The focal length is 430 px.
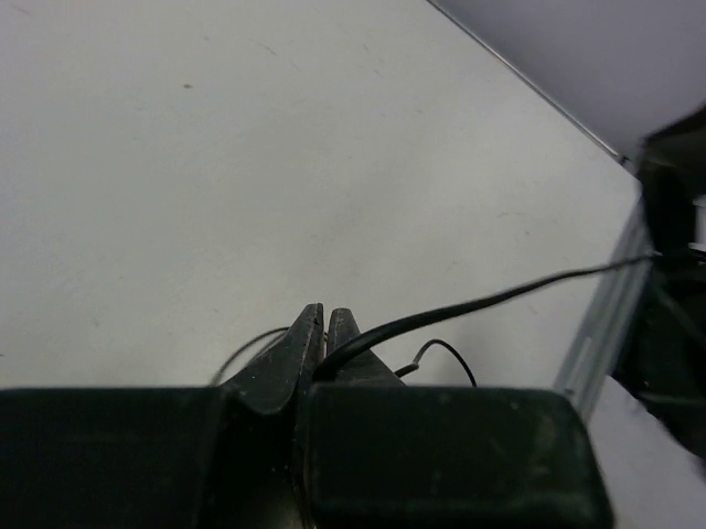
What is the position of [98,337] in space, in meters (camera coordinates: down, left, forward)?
(0.052, 0.186, 0.325)

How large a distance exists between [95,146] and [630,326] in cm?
59.1

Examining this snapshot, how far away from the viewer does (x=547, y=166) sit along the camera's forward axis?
1.851 ft

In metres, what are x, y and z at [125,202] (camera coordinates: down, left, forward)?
(-0.057, 0.190, 0.372)

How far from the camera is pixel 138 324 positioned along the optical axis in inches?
13.29

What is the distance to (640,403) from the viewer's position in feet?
1.509

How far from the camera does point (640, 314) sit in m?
0.506

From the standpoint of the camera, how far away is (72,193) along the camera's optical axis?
14.18 inches

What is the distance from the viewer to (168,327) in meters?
0.344

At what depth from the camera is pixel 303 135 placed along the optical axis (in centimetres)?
46.0

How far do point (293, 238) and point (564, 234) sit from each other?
0.337 m

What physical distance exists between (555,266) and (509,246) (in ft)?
0.207

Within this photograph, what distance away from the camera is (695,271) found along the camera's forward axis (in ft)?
0.890

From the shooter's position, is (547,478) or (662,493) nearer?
(547,478)

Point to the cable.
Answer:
(487, 302)

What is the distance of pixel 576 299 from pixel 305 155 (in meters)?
0.344

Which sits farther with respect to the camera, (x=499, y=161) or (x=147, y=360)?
(x=499, y=161)
